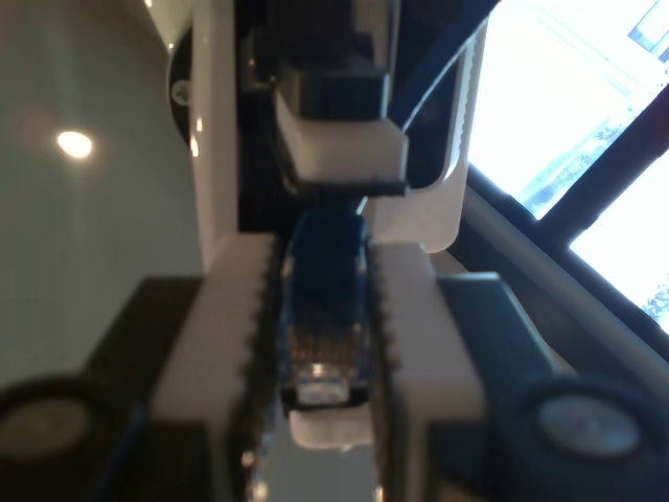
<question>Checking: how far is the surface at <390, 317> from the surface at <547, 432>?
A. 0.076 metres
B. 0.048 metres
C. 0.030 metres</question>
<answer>C.</answer>
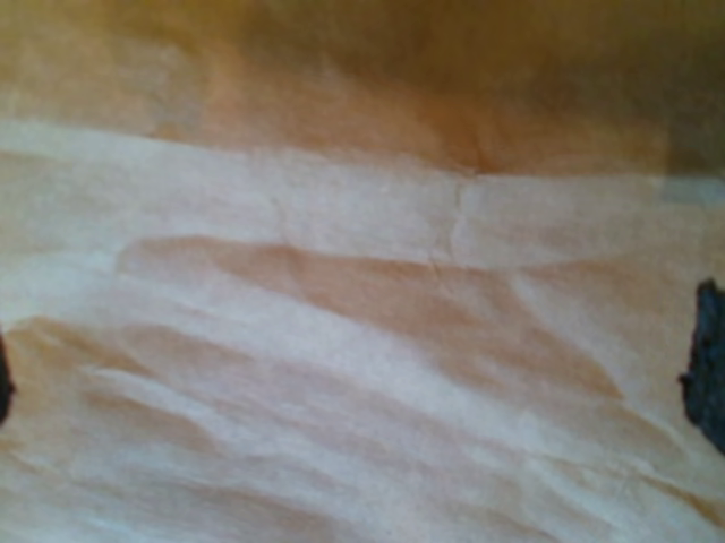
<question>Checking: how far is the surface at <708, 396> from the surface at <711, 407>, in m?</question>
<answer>0.002 metres</answer>
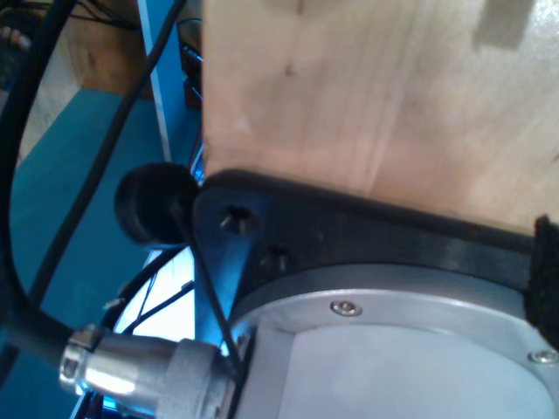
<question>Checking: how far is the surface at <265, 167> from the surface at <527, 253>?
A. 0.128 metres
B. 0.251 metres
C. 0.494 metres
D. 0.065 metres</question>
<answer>D.</answer>
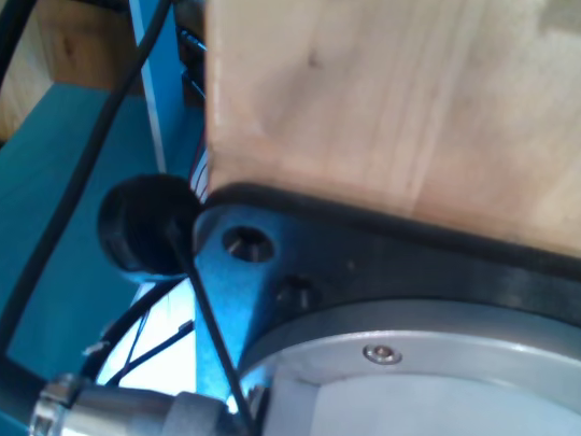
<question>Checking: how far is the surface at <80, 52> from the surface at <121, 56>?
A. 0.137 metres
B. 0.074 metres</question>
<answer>B.</answer>
